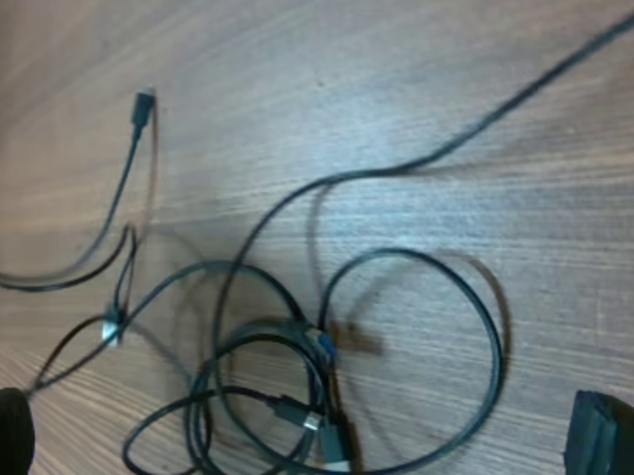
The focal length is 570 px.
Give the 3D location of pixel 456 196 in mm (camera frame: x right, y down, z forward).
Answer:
(58, -17, 236)

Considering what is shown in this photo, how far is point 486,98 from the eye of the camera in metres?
0.228

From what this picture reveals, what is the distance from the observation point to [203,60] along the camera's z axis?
0.367 meters

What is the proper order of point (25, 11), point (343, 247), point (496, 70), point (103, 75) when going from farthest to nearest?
point (25, 11), point (103, 75), point (343, 247), point (496, 70)

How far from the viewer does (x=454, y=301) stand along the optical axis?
23.5cm

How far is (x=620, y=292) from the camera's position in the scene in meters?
0.192

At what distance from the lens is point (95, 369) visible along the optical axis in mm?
456

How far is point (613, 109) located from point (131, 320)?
345mm

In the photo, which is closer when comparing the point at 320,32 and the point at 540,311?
the point at 540,311

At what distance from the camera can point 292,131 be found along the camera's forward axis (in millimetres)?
306

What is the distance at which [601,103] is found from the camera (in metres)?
0.197

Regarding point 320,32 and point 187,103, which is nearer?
point 320,32

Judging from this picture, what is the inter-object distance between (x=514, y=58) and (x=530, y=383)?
0.409 ft

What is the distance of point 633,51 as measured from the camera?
190mm

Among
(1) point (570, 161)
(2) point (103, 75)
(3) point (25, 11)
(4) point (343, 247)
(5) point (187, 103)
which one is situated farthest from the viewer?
(3) point (25, 11)

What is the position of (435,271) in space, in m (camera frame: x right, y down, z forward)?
(0.050, 0.014, 0.242)

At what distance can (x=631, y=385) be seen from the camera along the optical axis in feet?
0.622

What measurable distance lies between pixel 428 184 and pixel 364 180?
3.6cm

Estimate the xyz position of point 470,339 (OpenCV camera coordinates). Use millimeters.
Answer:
(62, 41, 230)

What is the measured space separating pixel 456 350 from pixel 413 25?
0.144 m

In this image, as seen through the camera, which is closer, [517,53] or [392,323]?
[517,53]

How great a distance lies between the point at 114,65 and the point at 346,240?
11.56 inches

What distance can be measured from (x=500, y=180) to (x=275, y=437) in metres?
0.181
